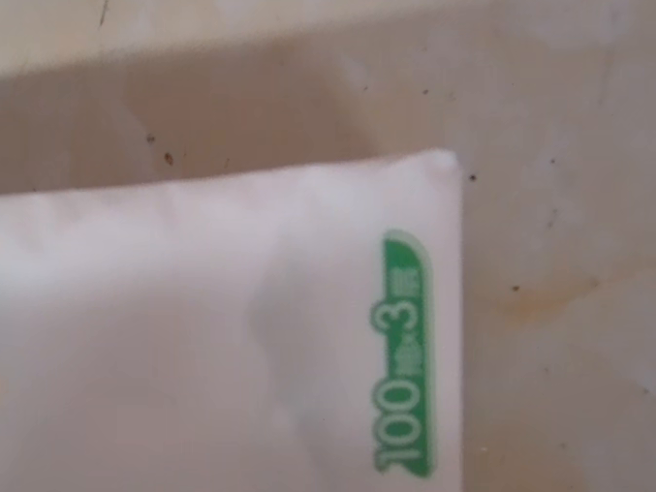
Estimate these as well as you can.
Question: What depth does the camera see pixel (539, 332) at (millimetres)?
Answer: around 143 millimetres

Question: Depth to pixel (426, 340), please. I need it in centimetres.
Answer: around 8.7 centimetres

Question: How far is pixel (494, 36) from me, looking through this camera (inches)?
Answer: around 5.8 inches

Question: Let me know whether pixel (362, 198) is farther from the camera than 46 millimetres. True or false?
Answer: true

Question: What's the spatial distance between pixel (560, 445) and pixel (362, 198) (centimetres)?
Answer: around 7.9 centimetres

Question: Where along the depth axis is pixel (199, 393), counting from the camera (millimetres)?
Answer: around 83 millimetres

